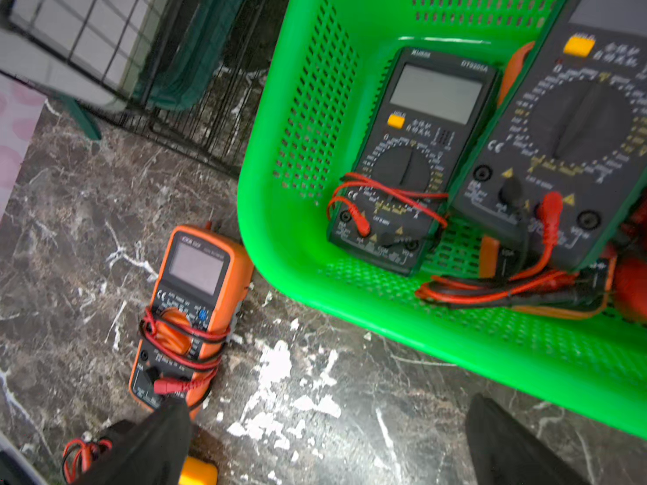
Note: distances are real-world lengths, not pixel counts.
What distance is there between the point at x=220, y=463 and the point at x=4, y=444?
335 millimeters

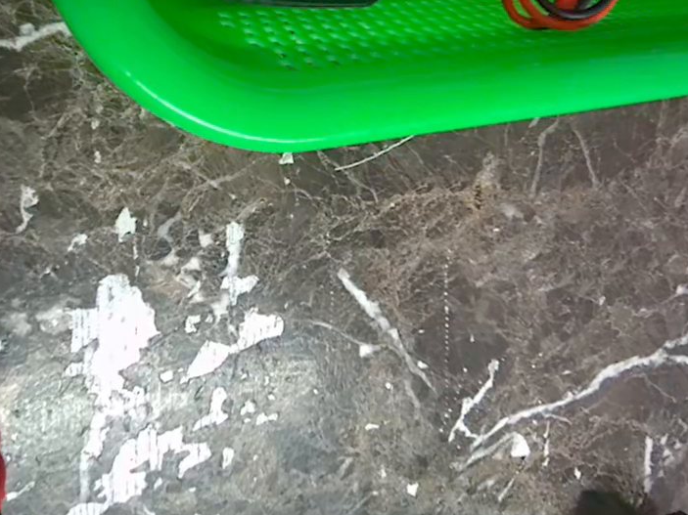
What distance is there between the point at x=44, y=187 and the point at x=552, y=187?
250 millimeters

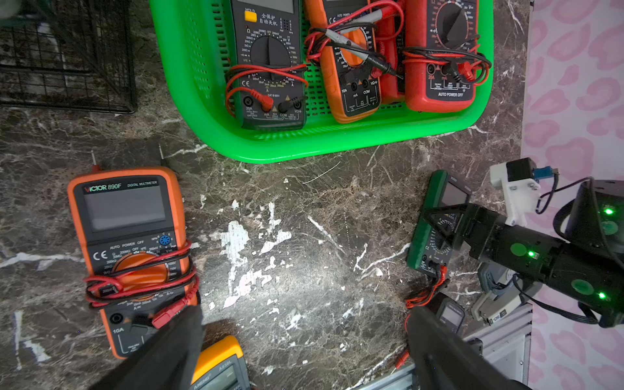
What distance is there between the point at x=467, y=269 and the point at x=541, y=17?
582 millimeters

